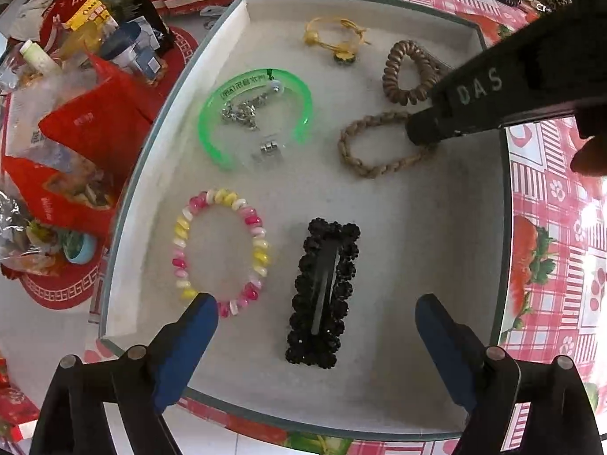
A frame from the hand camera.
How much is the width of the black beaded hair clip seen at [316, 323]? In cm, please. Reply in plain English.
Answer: Edge to edge, the black beaded hair clip seen at [316, 323] spans 2.7 centimetres.
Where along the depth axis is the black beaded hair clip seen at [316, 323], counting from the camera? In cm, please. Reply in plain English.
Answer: The black beaded hair clip seen at [316, 323] appears at a camera distance of 13.2 centimetres.
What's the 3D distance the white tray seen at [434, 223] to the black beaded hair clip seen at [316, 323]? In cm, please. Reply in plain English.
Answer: The distance of the white tray seen at [434, 223] from the black beaded hair clip seen at [316, 323] is about 8.6 centimetres.
